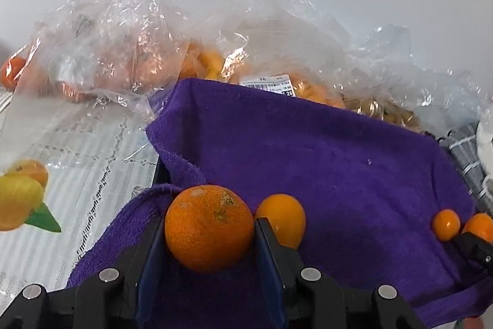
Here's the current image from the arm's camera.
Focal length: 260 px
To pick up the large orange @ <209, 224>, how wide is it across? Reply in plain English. The large orange @ <209, 224>: about 35 millimetres.
